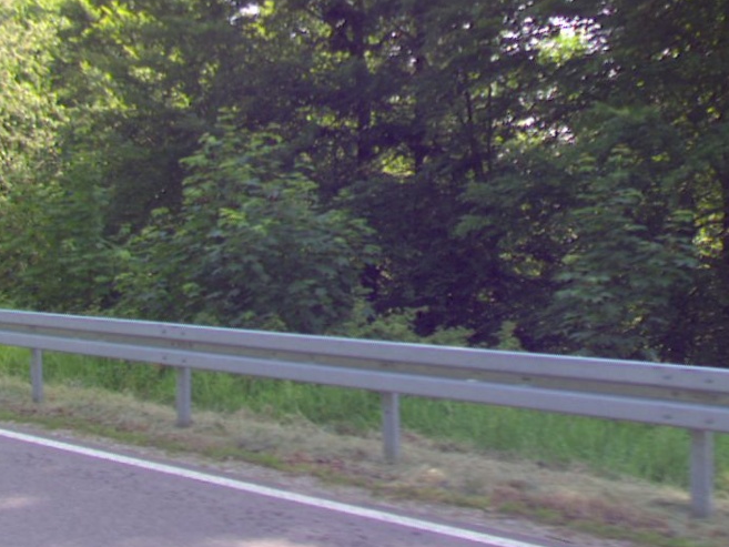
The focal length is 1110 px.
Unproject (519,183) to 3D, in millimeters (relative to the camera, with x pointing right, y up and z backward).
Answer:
(2677, 1520, -19281)

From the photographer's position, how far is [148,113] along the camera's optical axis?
1079 inches

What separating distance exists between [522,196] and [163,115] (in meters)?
10.3

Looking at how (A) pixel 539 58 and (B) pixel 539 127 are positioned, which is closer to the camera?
(A) pixel 539 58

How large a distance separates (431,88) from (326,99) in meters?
4.97

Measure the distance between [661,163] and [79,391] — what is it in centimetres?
1010

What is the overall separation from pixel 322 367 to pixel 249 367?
657 mm

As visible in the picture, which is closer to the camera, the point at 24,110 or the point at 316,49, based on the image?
the point at 316,49

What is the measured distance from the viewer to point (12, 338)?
9.61m

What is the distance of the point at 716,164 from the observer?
15.5 metres

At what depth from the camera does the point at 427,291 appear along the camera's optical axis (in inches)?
912

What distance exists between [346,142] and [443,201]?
5.01 metres

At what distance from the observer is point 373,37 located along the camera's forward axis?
23.0 meters

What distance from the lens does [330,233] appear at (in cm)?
1221

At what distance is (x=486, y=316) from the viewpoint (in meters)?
24.9

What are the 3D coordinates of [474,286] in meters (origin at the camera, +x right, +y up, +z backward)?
(2.09, -0.24, -21.45)

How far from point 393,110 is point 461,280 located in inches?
166

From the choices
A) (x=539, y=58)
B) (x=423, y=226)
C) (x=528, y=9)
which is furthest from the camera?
(x=423, y=226)

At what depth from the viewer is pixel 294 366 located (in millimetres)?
7386

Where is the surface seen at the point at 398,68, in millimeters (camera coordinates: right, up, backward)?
(750, 4502, -24720)

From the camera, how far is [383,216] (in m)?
22.5

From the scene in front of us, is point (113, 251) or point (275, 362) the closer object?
point (275, 362)

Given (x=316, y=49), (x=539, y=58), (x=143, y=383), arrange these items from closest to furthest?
(x=143, y=383), (x=539, y=58), (x=316, y=49)
